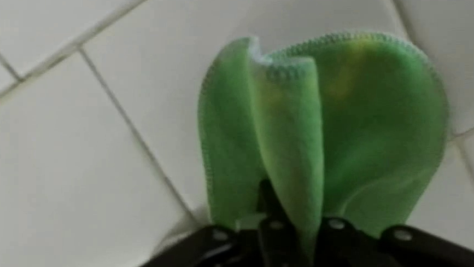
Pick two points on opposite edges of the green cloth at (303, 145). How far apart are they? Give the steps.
Real span ≈ 9.3 cm
Edge pixels: (202, 151), (446, 138)
Span in pixels = √((446 − 202)² + (151 − 138)²) = 244 px
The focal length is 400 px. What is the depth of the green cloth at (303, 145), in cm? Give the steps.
Depth = focal length × real span ÷ span in pixels = 400 × 9.3 ÷ 244 = 15.2 cm
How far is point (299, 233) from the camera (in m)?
0.137
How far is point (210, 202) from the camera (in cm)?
17.1
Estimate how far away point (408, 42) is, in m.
0.145
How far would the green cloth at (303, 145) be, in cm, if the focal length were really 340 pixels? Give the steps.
Depth = focal length × real span ÷ span in pixels = 340 × 9.3 ÷ 244 = 13.0 cm
